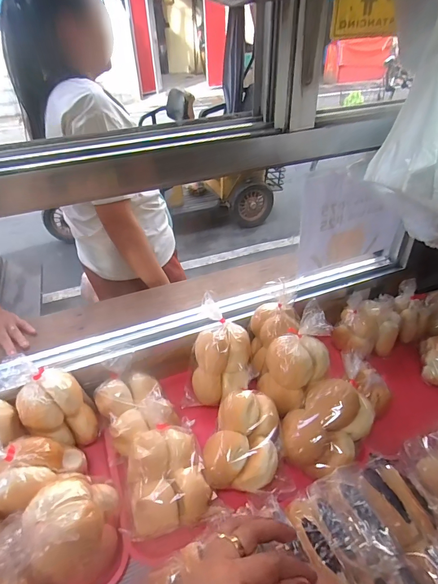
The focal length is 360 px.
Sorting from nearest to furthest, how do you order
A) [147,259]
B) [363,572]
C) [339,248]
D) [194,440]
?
[363,572] < [194,440] < [339,248] < [147,259]

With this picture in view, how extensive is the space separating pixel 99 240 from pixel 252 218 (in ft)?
5.933

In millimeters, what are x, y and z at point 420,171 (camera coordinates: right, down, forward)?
(193, -114, 344)

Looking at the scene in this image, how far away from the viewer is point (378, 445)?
2.033ft

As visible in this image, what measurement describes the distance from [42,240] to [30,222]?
139mm

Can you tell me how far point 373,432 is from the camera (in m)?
0.645

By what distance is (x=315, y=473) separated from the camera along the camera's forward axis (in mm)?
556

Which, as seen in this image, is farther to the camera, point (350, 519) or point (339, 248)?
point (339, 248)

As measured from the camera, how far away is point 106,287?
1.110 metres

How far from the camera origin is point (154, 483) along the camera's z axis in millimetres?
518

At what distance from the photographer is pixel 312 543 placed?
1.543 feet

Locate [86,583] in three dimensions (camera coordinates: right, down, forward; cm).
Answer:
(-17.4, 38.2, 47.3)

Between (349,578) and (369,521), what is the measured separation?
70 millimetres

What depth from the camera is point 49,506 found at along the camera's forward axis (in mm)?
432

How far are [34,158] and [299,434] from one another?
0.593 meters

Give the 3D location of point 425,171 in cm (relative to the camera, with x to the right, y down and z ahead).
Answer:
(19.6, -11.4, 34.3)

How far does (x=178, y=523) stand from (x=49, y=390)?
27.3 centimetres

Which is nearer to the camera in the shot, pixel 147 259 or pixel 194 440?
pixel 194 440

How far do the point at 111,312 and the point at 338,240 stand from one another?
0.544m

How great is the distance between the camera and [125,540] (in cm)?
51.2

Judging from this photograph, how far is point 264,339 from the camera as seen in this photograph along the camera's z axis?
0.686 m

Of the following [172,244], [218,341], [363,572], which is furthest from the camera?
[172,244]

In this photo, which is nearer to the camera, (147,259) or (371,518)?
(371,518)
